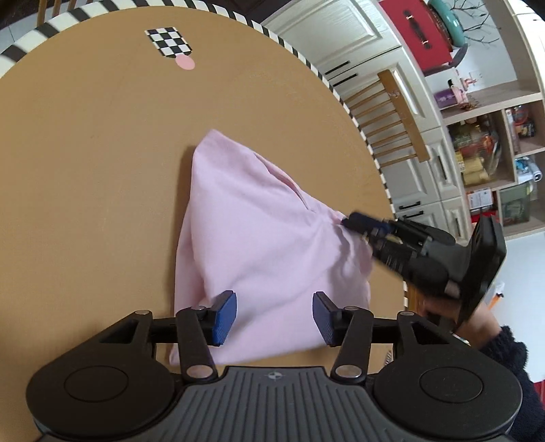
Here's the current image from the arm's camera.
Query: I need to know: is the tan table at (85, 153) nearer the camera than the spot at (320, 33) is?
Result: yes
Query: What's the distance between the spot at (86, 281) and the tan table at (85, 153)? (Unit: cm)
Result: 6.8 centimeters
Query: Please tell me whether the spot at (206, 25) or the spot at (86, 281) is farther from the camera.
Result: the spot at (206, 25)
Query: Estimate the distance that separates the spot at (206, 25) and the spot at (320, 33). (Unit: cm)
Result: 105.4 centimeters
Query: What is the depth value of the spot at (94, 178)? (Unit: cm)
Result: 11.0 centimeters
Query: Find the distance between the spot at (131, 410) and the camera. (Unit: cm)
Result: 4.1 centimeters
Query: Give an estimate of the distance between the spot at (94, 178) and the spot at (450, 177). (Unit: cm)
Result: 144.2 centimeters
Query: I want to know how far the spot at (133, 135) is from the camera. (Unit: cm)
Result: 13.0 centimeters
